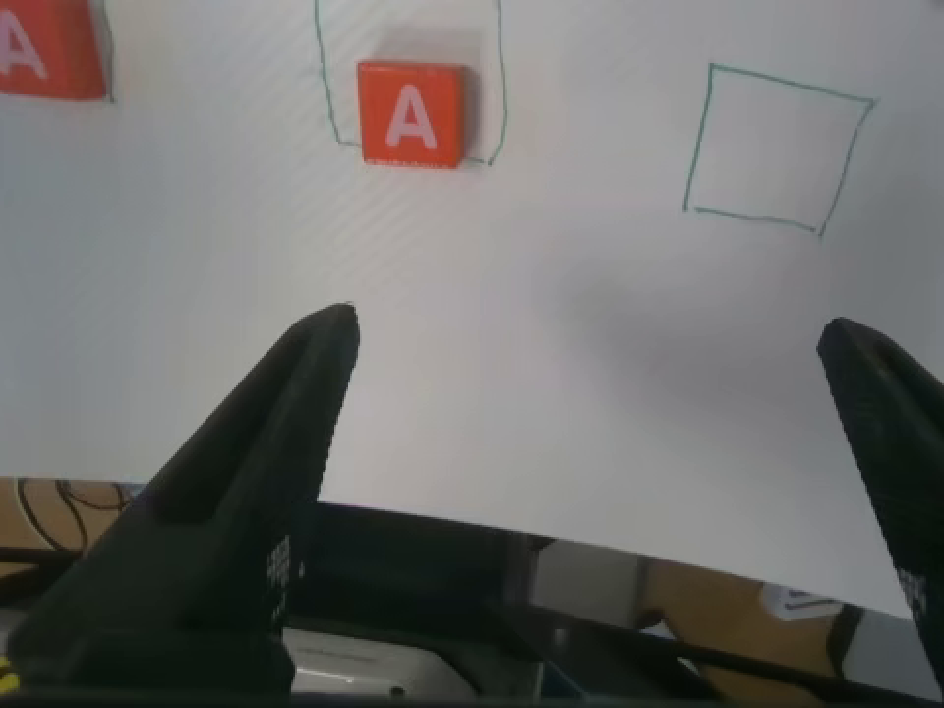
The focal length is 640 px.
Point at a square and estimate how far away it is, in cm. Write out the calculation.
Pixel: (781, 126)
Opposite edges: (699, 137), (846, 165)
Apparent size = sqrt((846 - 699)**2 + (165 - 137)**2) = 150 px
Real size ~ 4.9 cm
Distance from the camera = focal length * real size / apparent size = 640 * 4.9 / 150 = 20.9 cm
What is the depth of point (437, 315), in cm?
24.1
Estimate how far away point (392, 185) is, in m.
0.22
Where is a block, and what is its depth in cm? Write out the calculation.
Pixel: (410, 91)
Opposite edges: (360, 115), (463, 115)
Apparent size = 463 - 360 = 103 px
Real size ~ 3.1 cm
Distance from the camera = focal length * real size / apparent size = 640 * 3.1 / 103 = 19.3 cm
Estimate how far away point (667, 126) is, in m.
0.20
